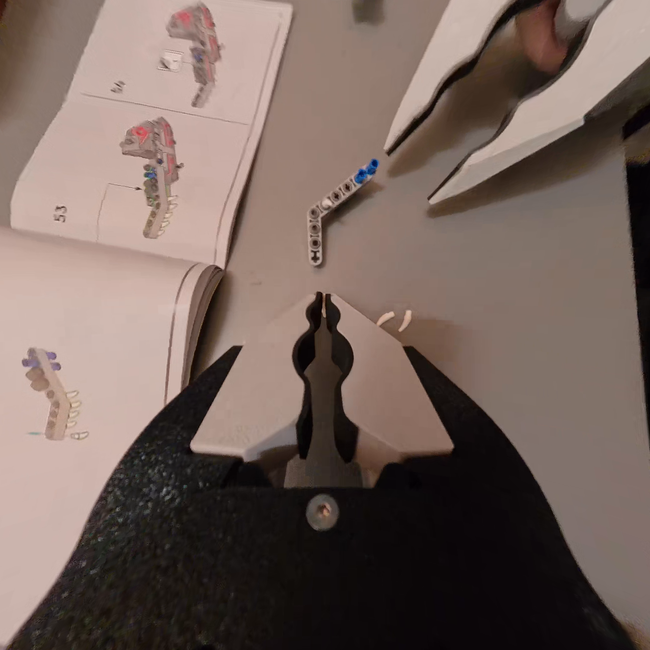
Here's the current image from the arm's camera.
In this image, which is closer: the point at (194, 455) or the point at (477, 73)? the point at (194, 455)
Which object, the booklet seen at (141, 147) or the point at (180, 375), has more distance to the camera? the booklet seen at (141, 147)
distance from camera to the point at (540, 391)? around 15.1 cm
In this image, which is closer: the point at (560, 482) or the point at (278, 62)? the point at (560, 482)
